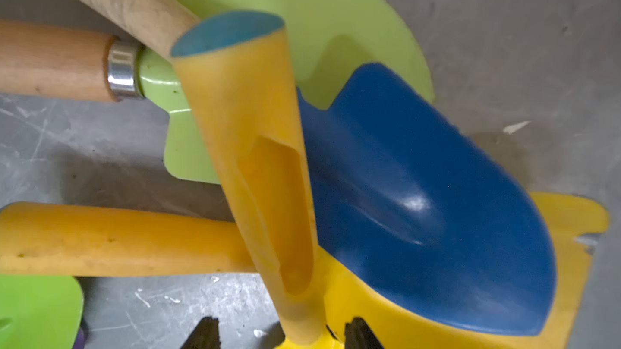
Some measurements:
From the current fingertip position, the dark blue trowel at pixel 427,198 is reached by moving two inches to the right, two inches up and one inch forward.
